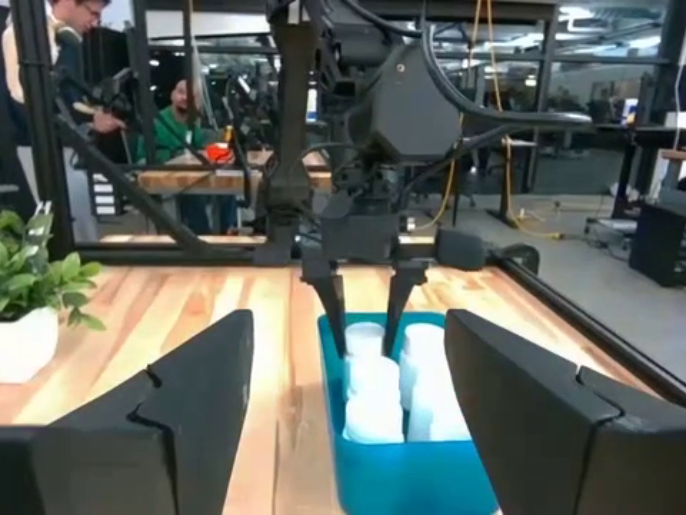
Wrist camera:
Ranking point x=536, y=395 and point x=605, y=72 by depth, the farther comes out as point x=605, y=72.
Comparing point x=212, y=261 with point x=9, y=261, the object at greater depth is point x=212, y=261.
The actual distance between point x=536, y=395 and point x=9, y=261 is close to 0.44 m.
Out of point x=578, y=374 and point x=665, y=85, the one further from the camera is point x=665, y=85.
